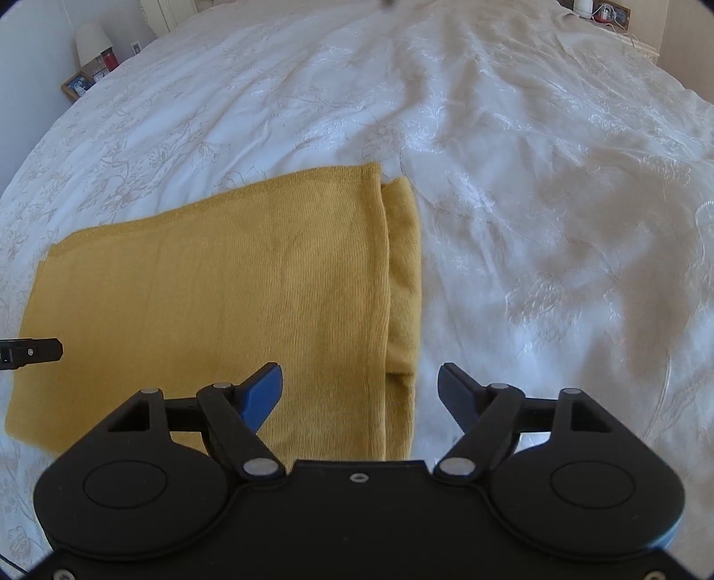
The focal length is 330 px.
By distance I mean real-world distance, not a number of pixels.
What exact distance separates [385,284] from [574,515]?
180 mm

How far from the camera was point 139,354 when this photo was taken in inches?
8.20

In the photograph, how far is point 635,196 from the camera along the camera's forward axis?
0.605 feet

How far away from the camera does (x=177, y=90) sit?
1.570ft

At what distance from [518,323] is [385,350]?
3.35 inches

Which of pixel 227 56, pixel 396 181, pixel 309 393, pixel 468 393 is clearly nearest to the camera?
pixel 468 393

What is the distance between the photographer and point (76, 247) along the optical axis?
0.28 metres

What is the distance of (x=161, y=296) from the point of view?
0.755ft

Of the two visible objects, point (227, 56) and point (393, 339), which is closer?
point (393, 339)

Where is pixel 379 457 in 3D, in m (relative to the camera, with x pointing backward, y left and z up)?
(-0.158, -0.010, -0.086)

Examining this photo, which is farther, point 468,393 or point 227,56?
point 227,56

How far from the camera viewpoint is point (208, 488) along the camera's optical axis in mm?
47

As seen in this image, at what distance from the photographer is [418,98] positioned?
338mm

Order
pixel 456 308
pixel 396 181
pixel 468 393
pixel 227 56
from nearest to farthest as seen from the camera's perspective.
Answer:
1. pixel 468 393
2. pixel 456 308
3. pixel 396 181
4. pixel 227 56

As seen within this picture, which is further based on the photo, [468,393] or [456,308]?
[456,308]

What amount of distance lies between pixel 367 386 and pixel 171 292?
0.17 m

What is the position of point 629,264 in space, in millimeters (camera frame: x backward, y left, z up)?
(-172, -184, 19)

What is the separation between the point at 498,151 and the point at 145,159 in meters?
0.43

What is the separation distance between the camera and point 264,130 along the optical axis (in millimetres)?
322

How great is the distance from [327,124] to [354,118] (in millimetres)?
30

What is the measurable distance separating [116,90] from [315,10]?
1.933 ft

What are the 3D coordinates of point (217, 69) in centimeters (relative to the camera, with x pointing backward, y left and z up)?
(-50.7, 28.6, 44.3)

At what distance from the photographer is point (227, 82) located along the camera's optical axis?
458 mm
